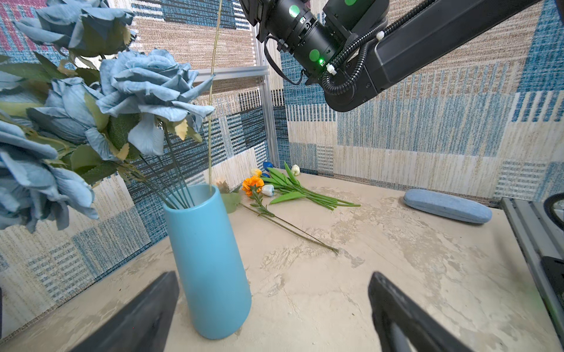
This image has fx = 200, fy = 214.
- How far does the blue vase sit from the gripper fingertips? Measure in centimeters. Reply in plain English.
- Close to 20.1 centimeters.
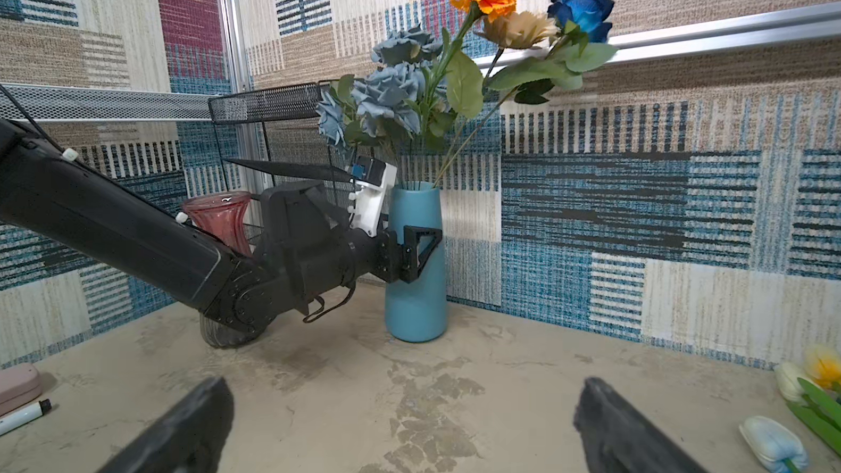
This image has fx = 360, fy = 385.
- How far does the thin stem at (790, 464) sit from the gripper fingertips? Measure in centimeters. Reply in plain English.
- Close to 42.8 centimeters.
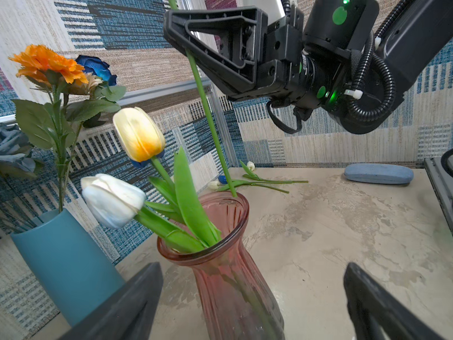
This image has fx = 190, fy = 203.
- How far does the blue vase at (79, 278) sit from the gripper fingertips? Measure in centimeters. Reply in plain English.
- Close to 41.7 centimeters.
